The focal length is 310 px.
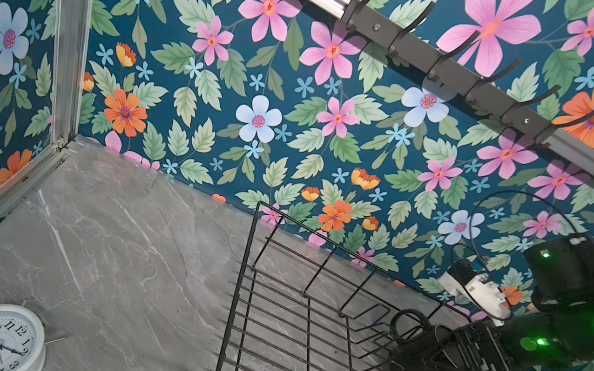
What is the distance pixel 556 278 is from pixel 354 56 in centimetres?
40.1

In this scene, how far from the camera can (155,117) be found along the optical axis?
23.59 inches

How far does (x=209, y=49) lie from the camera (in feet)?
1.812

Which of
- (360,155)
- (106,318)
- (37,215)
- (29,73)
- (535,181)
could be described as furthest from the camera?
(535,181)

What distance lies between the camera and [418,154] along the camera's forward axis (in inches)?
26.87

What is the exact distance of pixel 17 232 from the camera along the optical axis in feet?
1.201

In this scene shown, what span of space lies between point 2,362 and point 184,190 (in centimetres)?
42.3

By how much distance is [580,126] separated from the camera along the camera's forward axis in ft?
2.166

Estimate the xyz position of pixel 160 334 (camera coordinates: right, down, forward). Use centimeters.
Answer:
(-18.7, 19.2, 38.3)

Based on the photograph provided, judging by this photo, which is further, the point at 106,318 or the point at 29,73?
the point at 29,73

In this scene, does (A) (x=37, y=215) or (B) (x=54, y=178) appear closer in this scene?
(A) (x=37, y=215)

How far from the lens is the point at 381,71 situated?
0.597 meters

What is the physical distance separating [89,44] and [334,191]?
1.793 feet

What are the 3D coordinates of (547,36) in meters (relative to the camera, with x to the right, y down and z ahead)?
(0.362, -0.202, 0.584)

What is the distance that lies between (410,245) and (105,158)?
704 millimetres

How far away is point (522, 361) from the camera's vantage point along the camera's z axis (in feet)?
1.444

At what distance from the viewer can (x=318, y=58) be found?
577mm

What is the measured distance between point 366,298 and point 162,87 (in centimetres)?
58.7

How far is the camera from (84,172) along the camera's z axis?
514mm

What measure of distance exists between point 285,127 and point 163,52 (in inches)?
10.09

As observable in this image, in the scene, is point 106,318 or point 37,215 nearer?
point 106,318

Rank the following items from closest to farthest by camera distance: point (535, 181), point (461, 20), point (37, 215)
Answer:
point (37, 215), point (461, 20), point (535, 181)

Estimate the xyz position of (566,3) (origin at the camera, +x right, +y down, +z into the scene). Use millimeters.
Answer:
(369, -234, 564)
